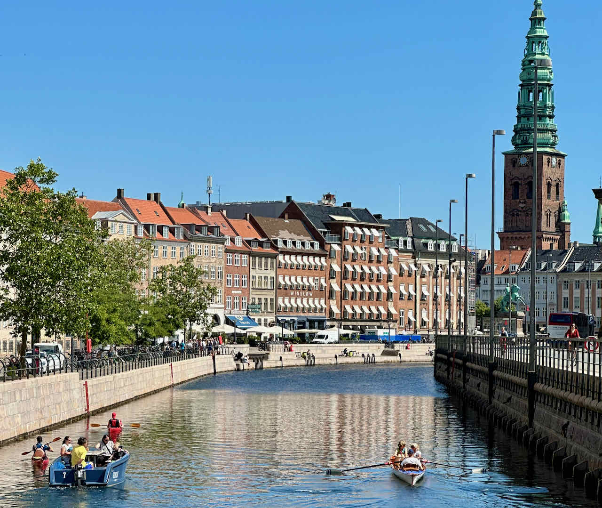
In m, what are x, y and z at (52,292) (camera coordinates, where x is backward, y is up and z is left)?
(-72.44, -2.10, 13.56)

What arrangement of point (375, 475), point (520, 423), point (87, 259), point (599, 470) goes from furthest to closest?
point (87, 259) > point (520, 423) > point (375, 475) > point (599, 470)

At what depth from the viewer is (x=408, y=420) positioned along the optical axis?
7694cm

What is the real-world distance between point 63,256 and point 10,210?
147 inches

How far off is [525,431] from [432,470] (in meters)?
7.94

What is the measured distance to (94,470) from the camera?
47875 mm

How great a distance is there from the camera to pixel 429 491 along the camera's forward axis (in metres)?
48.2

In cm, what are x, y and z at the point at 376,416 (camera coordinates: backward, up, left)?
(-7950, -971, -455)

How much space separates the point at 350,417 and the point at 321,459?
2221cm

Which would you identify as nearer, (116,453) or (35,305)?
(116,453)

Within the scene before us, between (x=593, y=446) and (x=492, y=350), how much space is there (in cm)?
3361

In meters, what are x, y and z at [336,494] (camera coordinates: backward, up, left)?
(-46.88, -8.48, -1.24)

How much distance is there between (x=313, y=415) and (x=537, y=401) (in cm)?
2458

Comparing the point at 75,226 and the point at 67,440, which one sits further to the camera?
the point at 75,226

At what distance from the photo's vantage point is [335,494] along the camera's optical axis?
1845 inches

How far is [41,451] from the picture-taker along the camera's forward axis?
51250mm

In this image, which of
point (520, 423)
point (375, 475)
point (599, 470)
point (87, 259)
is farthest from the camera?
point (87, 259)

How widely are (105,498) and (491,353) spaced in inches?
1431

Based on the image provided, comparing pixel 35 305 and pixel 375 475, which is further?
pixel 35 305

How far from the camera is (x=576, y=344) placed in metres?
49.4

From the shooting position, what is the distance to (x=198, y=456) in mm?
57125

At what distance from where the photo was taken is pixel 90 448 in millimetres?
54094

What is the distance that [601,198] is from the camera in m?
74.8
